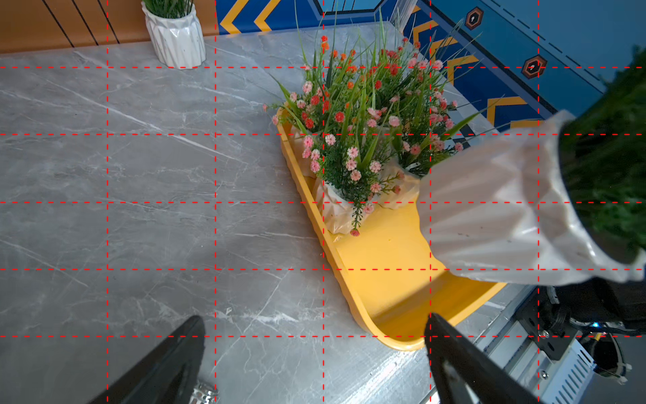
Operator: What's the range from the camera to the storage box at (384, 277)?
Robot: 33.3 cm, roughly.
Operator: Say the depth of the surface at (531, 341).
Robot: Its depth is about 34.1 cm.
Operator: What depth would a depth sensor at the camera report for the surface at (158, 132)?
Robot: Around 36.5 cm.
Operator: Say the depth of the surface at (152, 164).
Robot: The camera is 33.8 cm from the surface at (152, 164).
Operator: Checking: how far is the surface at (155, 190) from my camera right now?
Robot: I'd say 32.1 cm.
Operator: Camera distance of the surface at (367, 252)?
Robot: About 34.5 cm.
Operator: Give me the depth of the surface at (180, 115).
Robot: About 38.9 cm.
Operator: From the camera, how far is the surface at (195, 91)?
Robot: About 42.1 cm.
